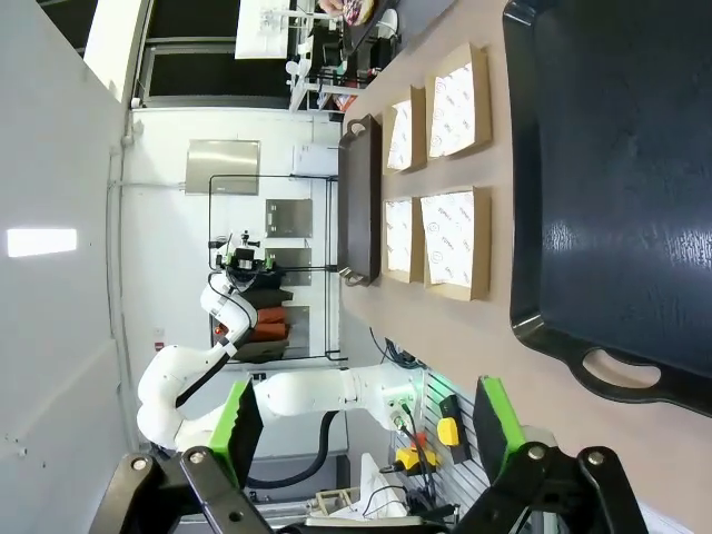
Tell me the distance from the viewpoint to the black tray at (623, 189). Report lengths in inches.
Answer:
11.2 in from the camera.
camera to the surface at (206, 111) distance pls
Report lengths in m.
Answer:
It's about 3.863 m away.
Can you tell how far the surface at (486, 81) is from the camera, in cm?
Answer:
I'd say 46.5 cm.
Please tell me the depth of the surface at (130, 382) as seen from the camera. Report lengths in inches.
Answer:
The camera is 145.4 in from the surface at (130, 382).
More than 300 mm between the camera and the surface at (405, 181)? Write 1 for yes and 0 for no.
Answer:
1
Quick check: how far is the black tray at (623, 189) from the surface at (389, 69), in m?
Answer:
It comes to 0.643 m.
